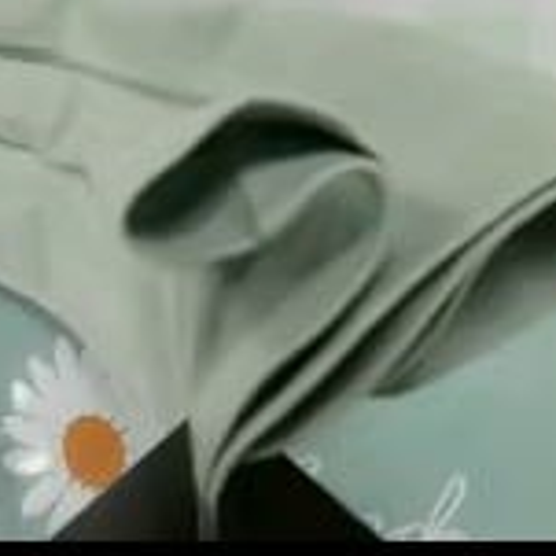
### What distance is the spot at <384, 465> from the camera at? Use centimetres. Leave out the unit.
37.1

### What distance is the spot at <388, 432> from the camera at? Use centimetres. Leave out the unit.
36.9

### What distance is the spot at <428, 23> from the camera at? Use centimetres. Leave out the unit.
33.6

